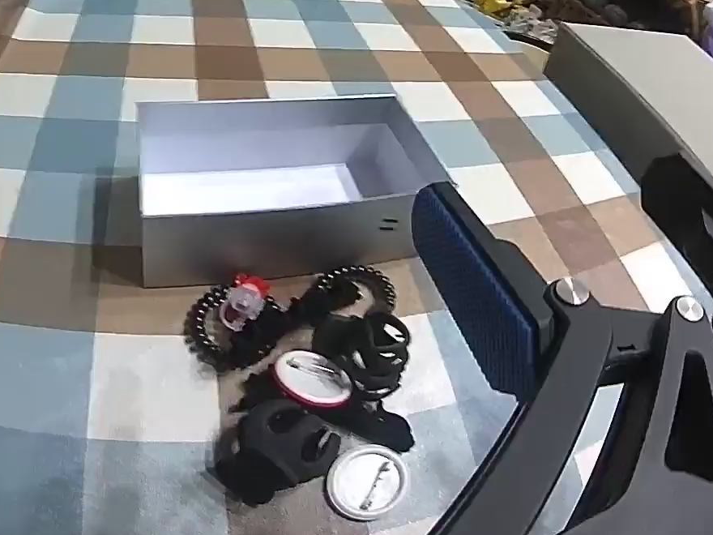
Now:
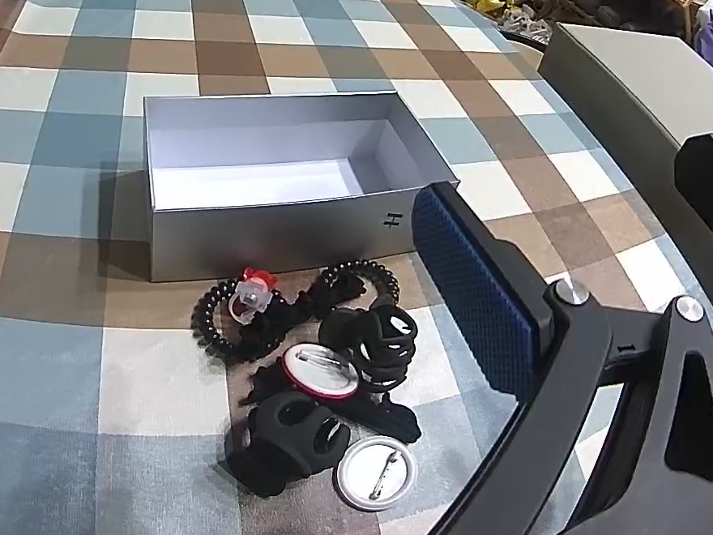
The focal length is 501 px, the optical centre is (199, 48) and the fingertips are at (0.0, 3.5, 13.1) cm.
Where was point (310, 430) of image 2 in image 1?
[299, 439]
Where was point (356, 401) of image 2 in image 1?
[348, 410]
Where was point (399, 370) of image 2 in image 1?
[392, 378]
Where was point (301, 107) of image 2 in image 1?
[300, 111]
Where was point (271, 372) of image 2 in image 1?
[261, 379]
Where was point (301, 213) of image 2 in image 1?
[297, 219]
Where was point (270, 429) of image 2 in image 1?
[259, 436]
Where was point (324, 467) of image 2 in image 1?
[314, 476]
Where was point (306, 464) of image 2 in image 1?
[293, 473]
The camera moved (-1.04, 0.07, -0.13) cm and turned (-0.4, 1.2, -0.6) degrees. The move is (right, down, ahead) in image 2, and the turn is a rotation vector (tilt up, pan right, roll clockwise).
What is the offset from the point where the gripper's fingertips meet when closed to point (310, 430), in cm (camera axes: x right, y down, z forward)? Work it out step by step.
Same point in image 1: (299, 439)
Lens distortion: too large to triangulate
Depth ~ 16.5 cm
Right of the camera ~ 4.8 cm
Down from the camera ~ 16.5 cm
From the fingertips = (right, down, depth) - fingertips = (4.8, 16.5, 16.5) - (0.0, 3.5, 13.1) = (4.8, 13.0, 3.4) cm
Would the fingertips close on that exact spot? no
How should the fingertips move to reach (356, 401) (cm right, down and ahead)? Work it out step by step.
Same point in image 1: (348, 410)
Lens distortion: too large to triangulate
Depth ~ 19.1 cm
Right of the camera ~ 7.7 cm
Down from the camera ~ 17.3 cm
From the fingertips = (right, down, depth) - fingertips = (7.7, 17.3, 19.1) - (0.0, 3.5, 13.1) = (7.7, 13.8, 6.0) cm
Would the fingertips close on that exact spot? no
